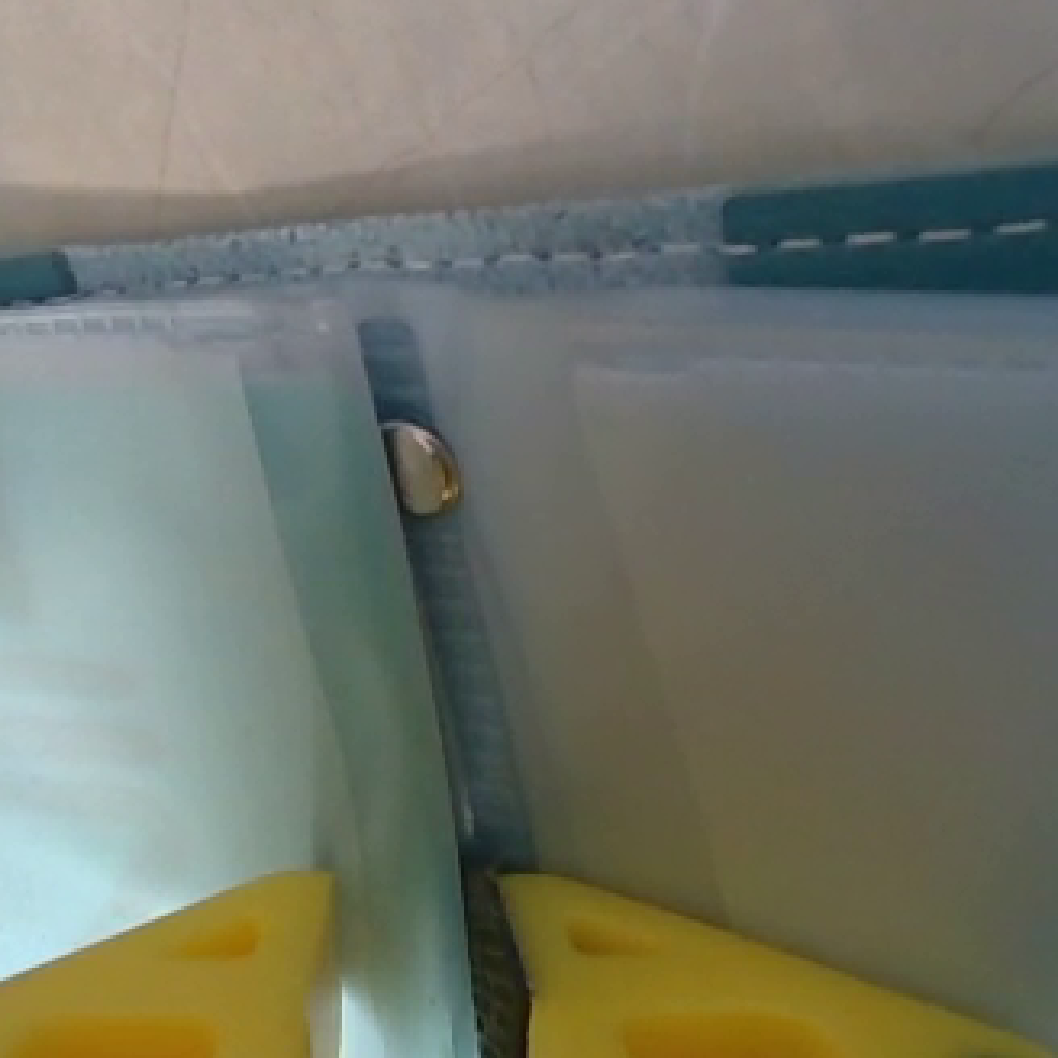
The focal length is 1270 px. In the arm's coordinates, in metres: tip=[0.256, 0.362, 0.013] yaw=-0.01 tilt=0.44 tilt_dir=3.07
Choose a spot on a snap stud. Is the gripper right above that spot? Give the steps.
Snap stud: pixel (420, 466)
Where the gripper would land: (418, 934)
Gap right in the picture ≈ 0.001 m
Gap up in the picture ≈ 0.038 m
Picture right, in the arm's axes = (cos(yaw), sin(yaw)) = (cos(-0.01), sin(-0.01)) = (1.000, -0.010)
Picture up, in the arm's axes = (-sin(yaw), cos(yaw)) = (0.010, 1.000)
Move = gap right · picture right + gap up · picture up = 0.001 · (1.000, -0.010) + 0.038 · (0.010, 1.000) = (0.001, 0.038) m
New position = tip + move = (0.256, 0.362) + (0.001, 0.038) = (0.257, 0.400) m
Length of the move = √(0.001² + 0.038²) = 0.038 m
Lined up (within 0.02 m)? 0.038 ≥ 0.02, so no
